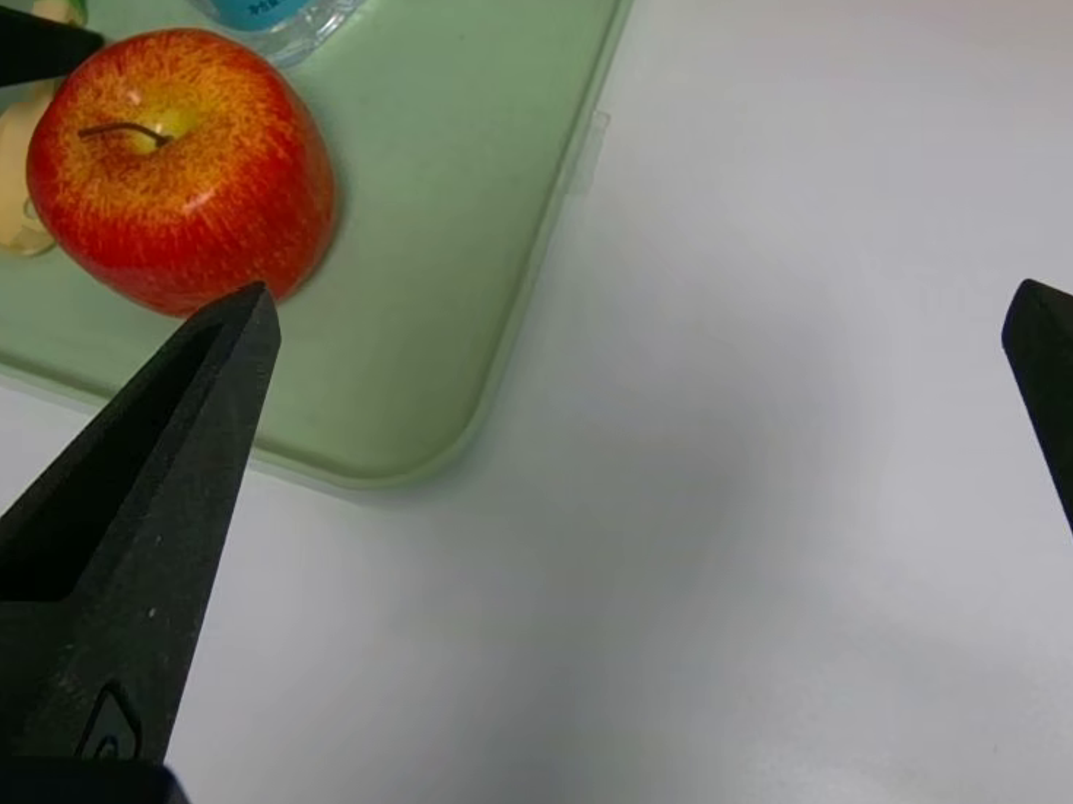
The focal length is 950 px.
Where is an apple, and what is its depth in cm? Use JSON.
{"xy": [181, 177], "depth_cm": 24.1}
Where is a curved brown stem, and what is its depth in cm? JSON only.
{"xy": [123, 126], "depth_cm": 24.3}
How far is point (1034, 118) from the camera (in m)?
0.289
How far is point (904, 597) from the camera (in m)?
0.253
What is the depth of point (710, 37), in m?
0.313
